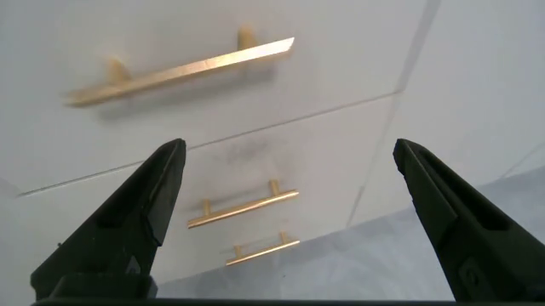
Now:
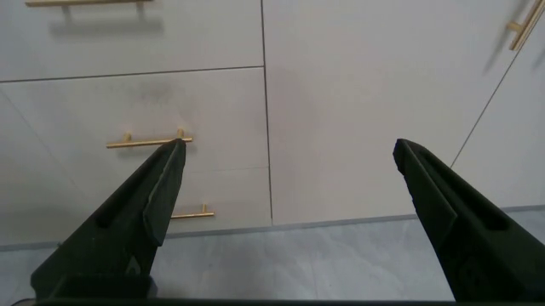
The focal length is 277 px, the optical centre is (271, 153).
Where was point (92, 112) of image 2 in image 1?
hidden
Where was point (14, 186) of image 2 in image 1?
hidden
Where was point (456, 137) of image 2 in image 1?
out of view
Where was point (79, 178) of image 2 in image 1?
hidden
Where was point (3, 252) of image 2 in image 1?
out of view
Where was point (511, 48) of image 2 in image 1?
out of view
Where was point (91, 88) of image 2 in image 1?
hidden
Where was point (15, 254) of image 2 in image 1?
out of view
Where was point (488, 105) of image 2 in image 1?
out of view
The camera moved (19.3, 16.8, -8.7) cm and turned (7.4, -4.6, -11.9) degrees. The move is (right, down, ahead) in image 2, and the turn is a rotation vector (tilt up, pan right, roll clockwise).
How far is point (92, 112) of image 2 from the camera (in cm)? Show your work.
Same point in image 1: hidden, so can't triangulate
Estimated depth ≈ 45.1 cm
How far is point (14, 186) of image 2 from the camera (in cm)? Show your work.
Same point in image 1: hidden, so can't triangulate
Estimated depth ≈ 56.7 cm
